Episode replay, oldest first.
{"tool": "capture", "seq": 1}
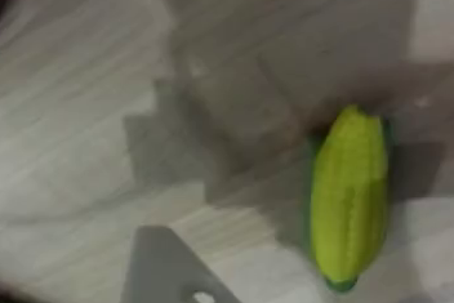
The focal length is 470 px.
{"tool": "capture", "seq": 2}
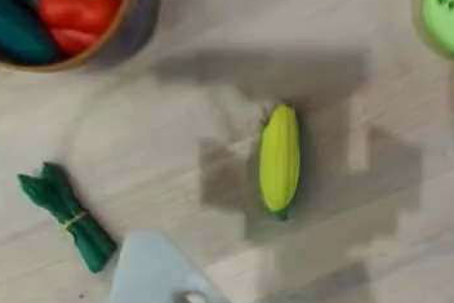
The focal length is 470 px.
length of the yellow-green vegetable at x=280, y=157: 0.093 m
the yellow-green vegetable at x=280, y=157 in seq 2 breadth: 0.034 m
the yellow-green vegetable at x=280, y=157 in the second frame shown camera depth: 0.373 m
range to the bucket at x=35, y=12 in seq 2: 0.341 m
